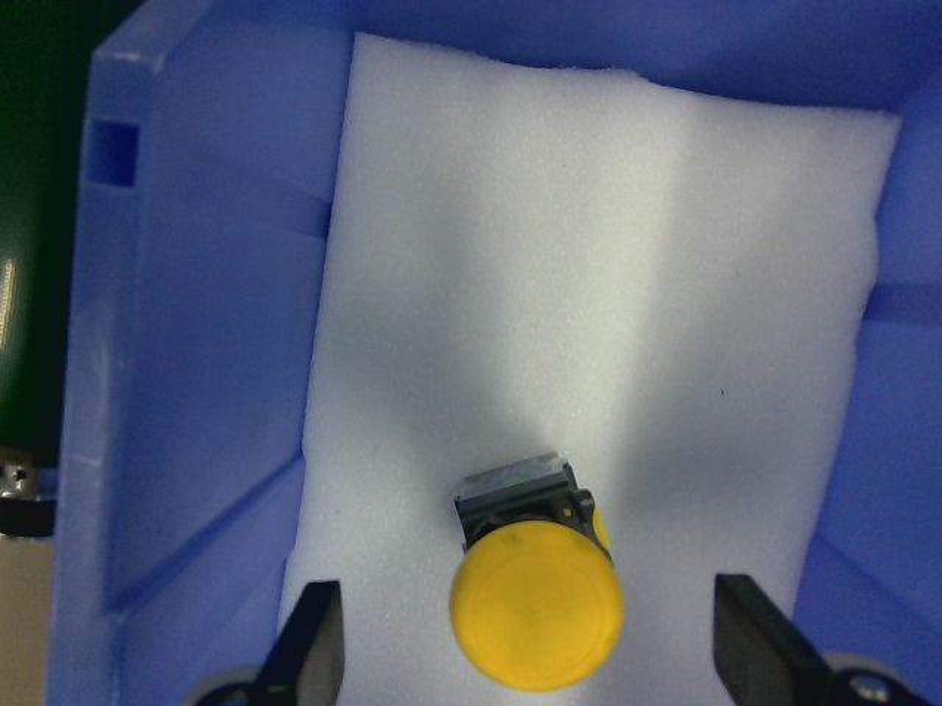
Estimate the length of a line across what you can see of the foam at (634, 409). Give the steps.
True size ≈ 16.0 cm
Edge pixels: (314, 364), (836, 438)
Apparent size = √((836 − 314)² + (438 − 364)²) = 527 px
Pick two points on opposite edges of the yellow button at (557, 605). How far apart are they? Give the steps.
True size ≈ 4.0 cm
Edge pixels: (451, 605), (621, 605)
Apparent size = 621 − 451 = 170 px
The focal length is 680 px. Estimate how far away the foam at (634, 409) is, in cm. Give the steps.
Distance = focal length × true size / apparent size = 680 × 16.0 / 527 = 20.6 cm
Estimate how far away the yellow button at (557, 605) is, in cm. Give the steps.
Distance = focal length × true size / apparent size = 680 × 4.0 / 170 = 16.0 cm
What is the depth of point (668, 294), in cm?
20.9
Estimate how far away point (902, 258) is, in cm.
18.9
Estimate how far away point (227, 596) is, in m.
0.170
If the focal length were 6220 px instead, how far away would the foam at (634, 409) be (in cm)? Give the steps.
Distance = focal length × true size / apparent size = 6220 × 16.0 / 527 = 188.8 cm
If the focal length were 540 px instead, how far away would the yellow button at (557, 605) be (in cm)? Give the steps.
Distance = focal length × true size / apparent size = 540 × 4.0 / 170 = 12.7 cm
